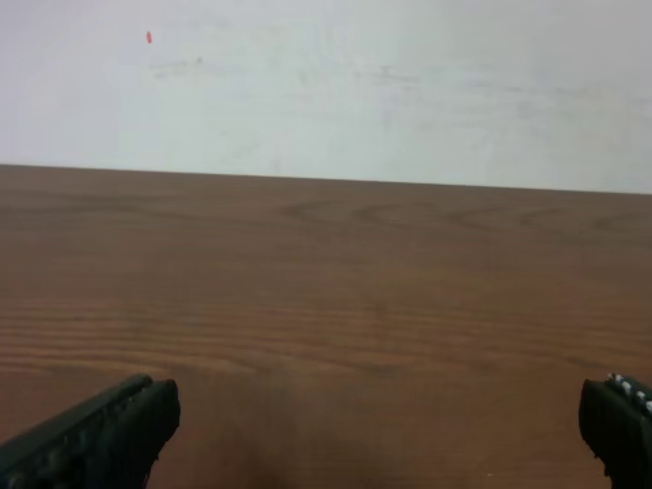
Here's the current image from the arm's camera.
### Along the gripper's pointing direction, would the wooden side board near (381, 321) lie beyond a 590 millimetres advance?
no

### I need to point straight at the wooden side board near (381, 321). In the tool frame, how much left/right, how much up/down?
1 millimetre to the left / 154 millimetres down

